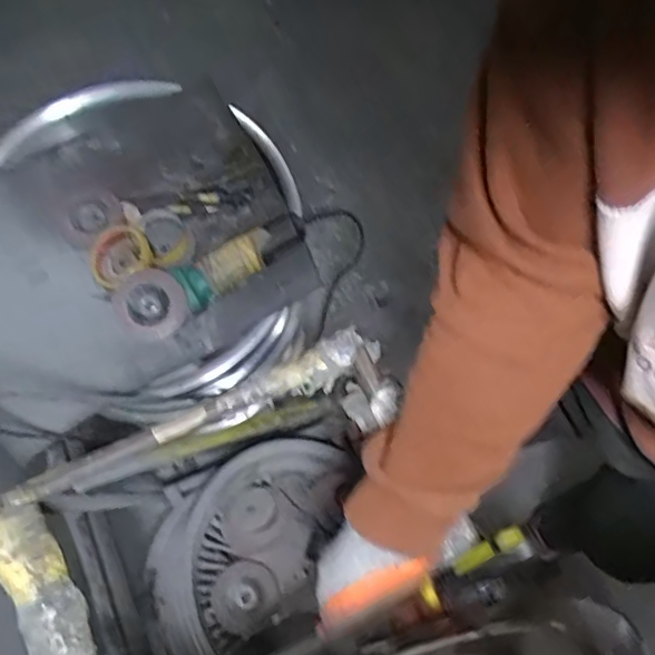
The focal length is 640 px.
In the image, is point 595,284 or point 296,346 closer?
point 595,284

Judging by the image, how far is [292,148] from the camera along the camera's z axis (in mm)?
1417

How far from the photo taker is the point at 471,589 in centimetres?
50.8

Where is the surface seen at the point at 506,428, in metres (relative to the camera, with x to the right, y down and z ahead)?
(0.114, 0.064, 0.411)

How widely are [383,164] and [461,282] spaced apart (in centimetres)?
129.6

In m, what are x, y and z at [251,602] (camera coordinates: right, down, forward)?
(-0.100, 0.360, 0.845)

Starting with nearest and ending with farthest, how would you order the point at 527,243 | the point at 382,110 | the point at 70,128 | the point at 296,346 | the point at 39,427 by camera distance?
the point at 527,243 → the point at 39,427 → the point at 70,128 → the point at 296,346 → the point at 382,110

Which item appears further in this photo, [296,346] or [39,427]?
[296,346]

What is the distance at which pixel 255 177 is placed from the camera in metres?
0.905

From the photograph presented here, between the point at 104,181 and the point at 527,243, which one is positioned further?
the point at 104,181

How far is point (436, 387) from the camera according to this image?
0.386m

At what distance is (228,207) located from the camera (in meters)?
0.898

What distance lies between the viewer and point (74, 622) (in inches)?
19.54

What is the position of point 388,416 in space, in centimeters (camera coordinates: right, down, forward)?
(5.0, 7.3, 53.3)

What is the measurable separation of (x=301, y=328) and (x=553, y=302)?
750 millimetres

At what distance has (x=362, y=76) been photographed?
1498mm

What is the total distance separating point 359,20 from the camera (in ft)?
4.764

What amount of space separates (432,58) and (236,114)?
2.734ft

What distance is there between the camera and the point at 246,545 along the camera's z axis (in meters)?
0.870

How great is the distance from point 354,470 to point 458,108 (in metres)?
1.110

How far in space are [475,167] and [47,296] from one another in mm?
687

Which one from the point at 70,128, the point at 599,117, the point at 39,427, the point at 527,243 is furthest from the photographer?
the point at 70,128

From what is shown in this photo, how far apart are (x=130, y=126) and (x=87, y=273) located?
22.8 cm
